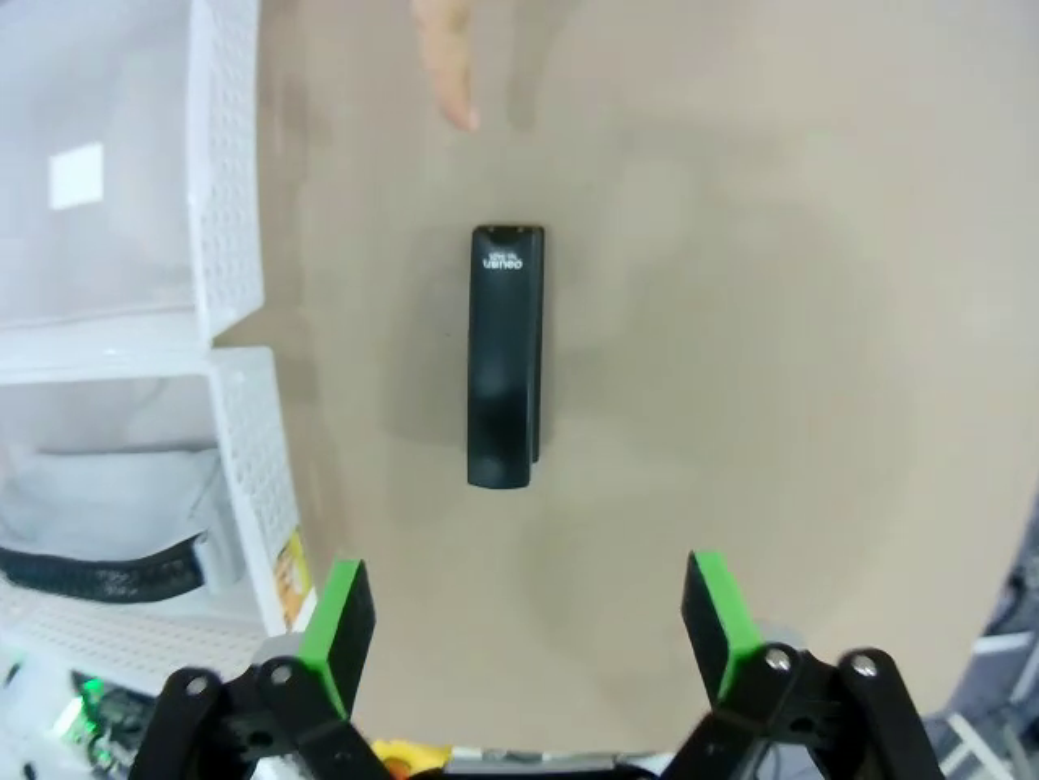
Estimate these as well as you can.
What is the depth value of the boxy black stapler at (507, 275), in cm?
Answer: Its depth is about 24.0cm.
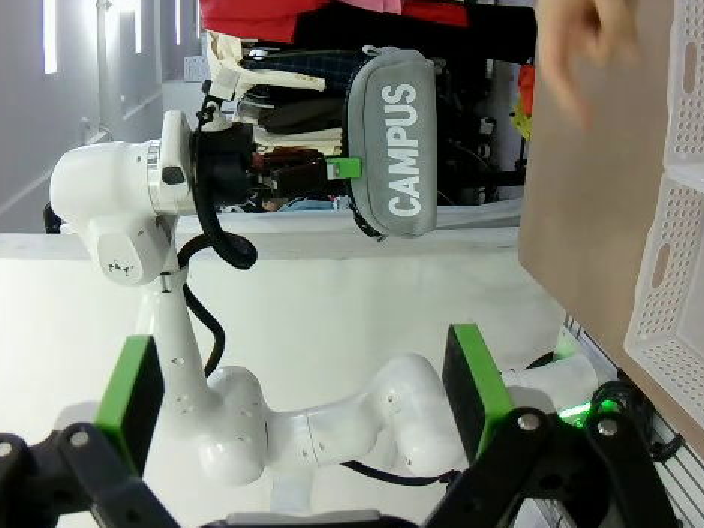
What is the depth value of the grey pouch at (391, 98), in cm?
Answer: Its depth is about 56.7cm.
